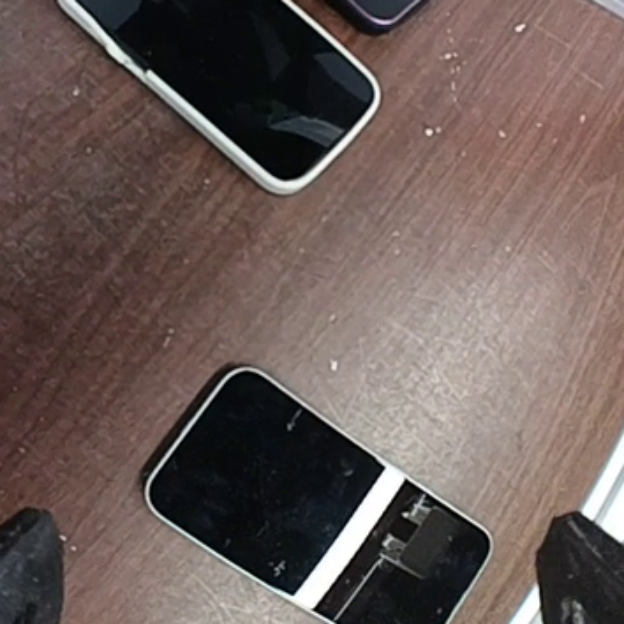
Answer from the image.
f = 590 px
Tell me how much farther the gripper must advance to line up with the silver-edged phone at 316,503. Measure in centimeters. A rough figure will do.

The approach depth from the fingertips to the silver-edged phone at 316,503 is about 10 cm.

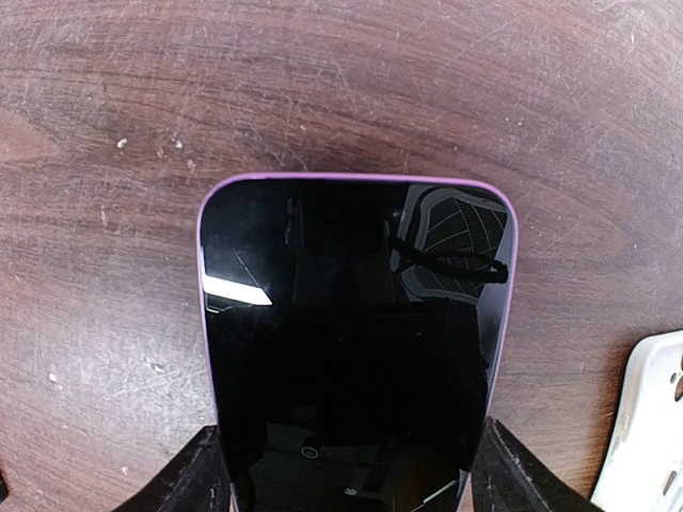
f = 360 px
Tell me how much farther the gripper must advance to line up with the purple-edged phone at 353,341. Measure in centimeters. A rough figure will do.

The approach depth from the fingertips to the purple-edged phone at 353,341 is about 2 cm.

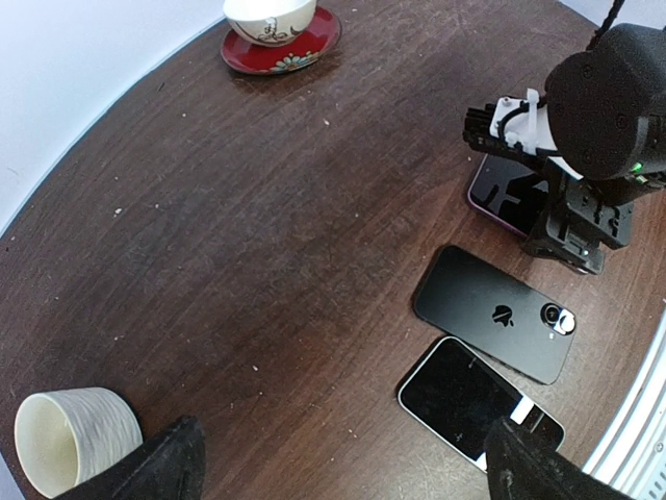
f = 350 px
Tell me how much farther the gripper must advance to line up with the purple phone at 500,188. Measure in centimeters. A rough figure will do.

The approach depth from the fingertips to the purple phone at 500,188 is about 25 cm.

